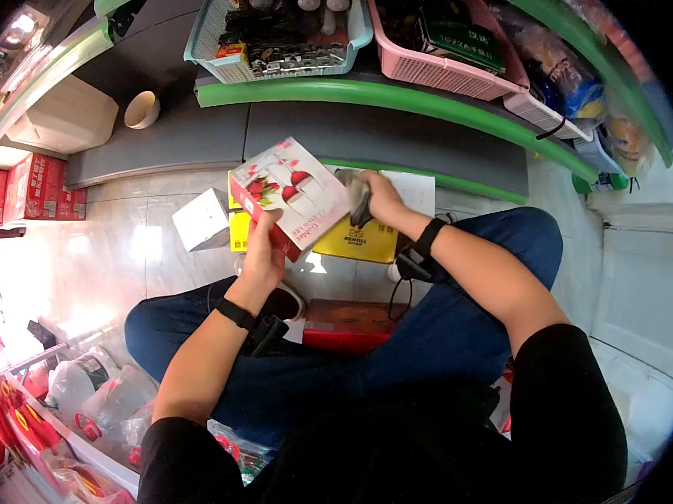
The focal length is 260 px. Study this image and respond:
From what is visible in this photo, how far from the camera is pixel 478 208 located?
849mm

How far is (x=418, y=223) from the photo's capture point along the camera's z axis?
17.26 inches

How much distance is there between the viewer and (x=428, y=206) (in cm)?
61.5

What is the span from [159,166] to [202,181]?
18.1cm

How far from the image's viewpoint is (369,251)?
59.6cm

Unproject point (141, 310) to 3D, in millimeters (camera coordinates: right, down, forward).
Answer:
(-347, 100, 359)

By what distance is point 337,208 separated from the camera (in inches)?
18.09

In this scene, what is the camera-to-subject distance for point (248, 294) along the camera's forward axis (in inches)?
14.73

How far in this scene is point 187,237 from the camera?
598mm

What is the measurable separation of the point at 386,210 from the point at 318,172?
0.145 meters

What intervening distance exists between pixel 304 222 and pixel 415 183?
13.15 inches

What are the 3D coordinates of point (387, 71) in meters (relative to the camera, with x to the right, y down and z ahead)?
(0.083, -0.272, 0.315)

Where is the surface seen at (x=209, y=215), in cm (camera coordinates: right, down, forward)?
(-31.6, -9.7, 59.4)

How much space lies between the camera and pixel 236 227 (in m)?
0.583

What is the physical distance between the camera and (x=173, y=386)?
0.862ft
